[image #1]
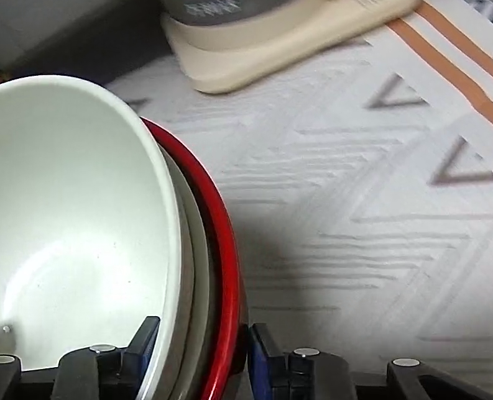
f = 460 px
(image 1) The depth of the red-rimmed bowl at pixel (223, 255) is 12.0 centimetres.
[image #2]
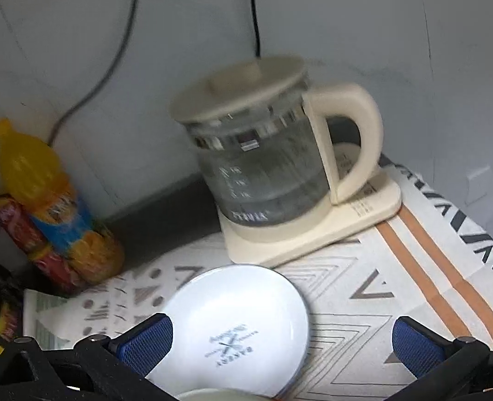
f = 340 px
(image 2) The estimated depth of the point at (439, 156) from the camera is 63.4 centimetres.
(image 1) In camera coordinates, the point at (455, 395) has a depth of 7.6 centimetres.
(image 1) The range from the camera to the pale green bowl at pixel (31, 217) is 17.7 centimetres.
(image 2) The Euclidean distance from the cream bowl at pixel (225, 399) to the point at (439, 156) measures 64.7 centimetres.
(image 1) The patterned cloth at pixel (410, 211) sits 26.6 centimetres from the camera.
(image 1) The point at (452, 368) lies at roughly 21.1 centimetres from the camera.
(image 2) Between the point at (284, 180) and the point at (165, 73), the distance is 23.4 centimetres.
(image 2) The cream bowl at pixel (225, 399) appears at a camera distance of 18.9 centimetres.
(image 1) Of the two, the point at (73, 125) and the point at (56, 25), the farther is the point at (56, 25).
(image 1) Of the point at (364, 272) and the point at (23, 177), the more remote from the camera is the point at (364, 272).
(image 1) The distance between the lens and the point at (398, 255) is 25.4 centimetres.
